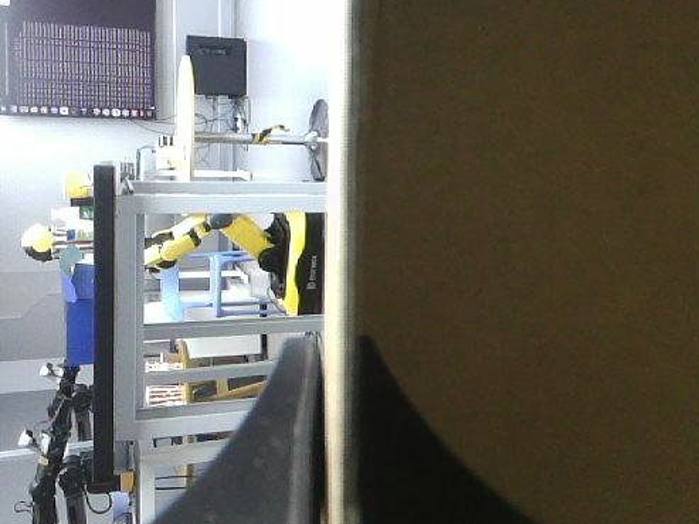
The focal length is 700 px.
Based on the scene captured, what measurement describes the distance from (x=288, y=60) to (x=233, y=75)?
0.884m

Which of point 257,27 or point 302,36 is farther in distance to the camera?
point 257,27

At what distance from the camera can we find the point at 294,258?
300.2 cm

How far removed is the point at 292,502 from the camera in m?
0.074

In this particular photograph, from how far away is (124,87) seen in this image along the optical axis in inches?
190.94

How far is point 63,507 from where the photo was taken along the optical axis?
1835mm

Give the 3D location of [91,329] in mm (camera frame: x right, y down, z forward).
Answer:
(-690, 179, 1879)

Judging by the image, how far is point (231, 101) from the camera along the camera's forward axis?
5.017 m

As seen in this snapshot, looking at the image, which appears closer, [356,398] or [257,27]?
[356,398]

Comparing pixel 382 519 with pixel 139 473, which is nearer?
pixel 382 519

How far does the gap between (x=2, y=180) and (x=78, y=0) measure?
1345 mm

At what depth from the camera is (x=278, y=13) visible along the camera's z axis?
4449 mm

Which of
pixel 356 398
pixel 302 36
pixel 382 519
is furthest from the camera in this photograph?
pixel 302 36

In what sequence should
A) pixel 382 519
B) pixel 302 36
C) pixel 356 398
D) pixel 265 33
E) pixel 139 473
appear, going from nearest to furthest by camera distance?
pixel 382 519, pixel 356 398, pixel 139 473, pixel 302 36, pixel 265 33

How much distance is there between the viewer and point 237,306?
413.3 cm

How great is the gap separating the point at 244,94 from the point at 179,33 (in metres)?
0.635

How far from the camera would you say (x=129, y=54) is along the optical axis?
4822mm

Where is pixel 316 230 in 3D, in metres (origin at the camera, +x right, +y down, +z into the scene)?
(-0.136, -0.134, 2.919)

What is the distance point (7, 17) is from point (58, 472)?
3803 mm

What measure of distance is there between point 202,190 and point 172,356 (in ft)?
6.036

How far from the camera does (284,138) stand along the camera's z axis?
3.541m

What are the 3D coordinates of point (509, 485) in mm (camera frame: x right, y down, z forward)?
(26, 36, 119)

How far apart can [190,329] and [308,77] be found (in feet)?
6.739
